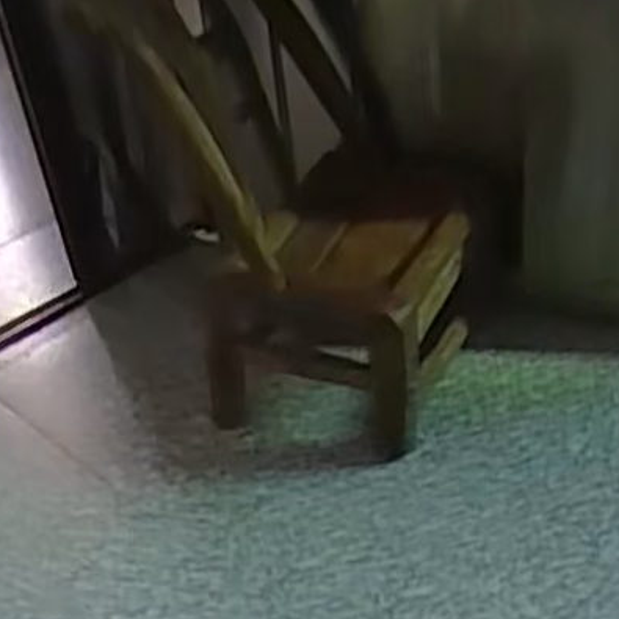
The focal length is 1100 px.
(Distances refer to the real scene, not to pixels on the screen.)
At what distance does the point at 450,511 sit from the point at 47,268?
0.687 metres

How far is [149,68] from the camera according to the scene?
3.087 feet

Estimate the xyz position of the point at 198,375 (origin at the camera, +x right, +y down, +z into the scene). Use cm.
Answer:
(-12.3, 7.4, 124.2)

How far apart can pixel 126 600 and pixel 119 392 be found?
0.942ft

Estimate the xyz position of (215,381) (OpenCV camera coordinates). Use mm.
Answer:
(-104, 80, 1236)

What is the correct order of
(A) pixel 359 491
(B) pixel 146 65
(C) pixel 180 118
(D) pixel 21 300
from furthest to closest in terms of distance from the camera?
(D) pixel 21 300
(A) pixel 359 491
(C) pixel 180 118
(B) pixel 146 65

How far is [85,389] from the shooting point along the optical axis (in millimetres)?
1303

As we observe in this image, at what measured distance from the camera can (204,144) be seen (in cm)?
104.0

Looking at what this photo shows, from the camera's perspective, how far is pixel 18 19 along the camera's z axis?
1114mm

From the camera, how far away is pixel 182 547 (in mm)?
1121

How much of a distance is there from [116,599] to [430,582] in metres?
0.307

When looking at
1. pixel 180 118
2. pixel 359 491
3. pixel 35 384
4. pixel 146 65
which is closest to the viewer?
pixel 146 65

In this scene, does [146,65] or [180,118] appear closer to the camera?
[146,65]

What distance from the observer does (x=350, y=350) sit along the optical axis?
1.162 metres

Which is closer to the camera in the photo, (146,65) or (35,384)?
(146,65)

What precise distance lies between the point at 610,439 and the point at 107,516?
556 mm

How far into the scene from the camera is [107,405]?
1.279 m

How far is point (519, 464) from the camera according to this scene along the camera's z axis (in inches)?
47.01

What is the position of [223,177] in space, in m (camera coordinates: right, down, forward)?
(-0.081, -0.124, 1.070)

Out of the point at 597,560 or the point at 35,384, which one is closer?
the point at 597,560

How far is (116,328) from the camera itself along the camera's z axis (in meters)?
1.330

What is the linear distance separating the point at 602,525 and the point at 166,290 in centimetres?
56.0

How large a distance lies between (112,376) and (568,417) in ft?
1.748
